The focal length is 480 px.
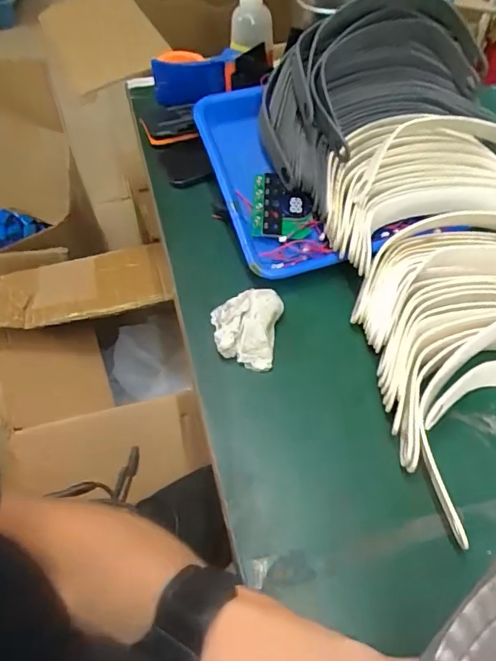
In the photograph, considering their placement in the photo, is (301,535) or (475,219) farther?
(475,219)

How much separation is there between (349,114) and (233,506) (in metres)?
0.463

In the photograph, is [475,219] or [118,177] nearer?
[475,219]

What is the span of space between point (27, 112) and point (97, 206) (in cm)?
46.5

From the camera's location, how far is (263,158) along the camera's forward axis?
1.923 ft

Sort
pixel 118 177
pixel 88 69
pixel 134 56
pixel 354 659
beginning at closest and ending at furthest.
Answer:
pixel 354 659 < pixel 134 56 < pixel 88 69 < pixel 118 177

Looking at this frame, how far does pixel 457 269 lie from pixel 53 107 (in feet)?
3.588

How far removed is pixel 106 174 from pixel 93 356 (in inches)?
33.73

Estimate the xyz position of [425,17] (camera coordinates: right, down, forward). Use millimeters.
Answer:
(201, -355, 549)

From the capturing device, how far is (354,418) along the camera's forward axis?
0.425m

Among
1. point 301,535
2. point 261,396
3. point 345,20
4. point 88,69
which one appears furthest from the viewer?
point 88,69

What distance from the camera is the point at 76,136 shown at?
4.682ft

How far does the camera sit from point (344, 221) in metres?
0.502

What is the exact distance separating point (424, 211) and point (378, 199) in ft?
0.182

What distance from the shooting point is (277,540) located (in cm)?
37.0

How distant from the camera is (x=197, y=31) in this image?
3.625 ft

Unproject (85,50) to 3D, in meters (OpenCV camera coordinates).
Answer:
(-0.363, -0.625, 1.083)

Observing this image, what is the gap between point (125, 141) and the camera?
1398mm

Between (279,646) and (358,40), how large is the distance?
0.591 m

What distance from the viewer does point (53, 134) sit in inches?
48.78

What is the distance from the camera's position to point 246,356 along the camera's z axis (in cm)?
45.1

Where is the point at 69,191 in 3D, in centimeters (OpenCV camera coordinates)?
(-48.6, -37.8, 132.0)

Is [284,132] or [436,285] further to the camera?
[284,132]
